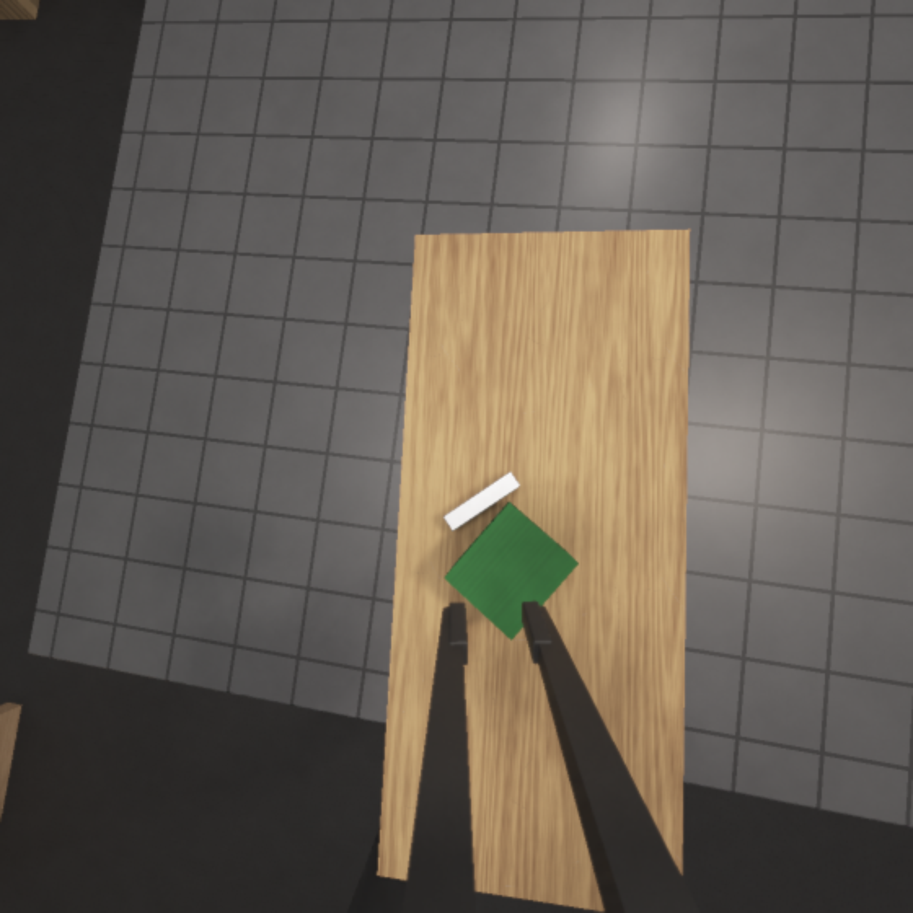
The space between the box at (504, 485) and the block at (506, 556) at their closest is 0.5 centimetres.
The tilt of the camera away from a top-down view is 8 deg.
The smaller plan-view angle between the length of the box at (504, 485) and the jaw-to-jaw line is 33 deg.
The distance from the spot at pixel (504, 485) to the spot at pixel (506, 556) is 6.1 centimetres.
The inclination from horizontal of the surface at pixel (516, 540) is 0 deg.
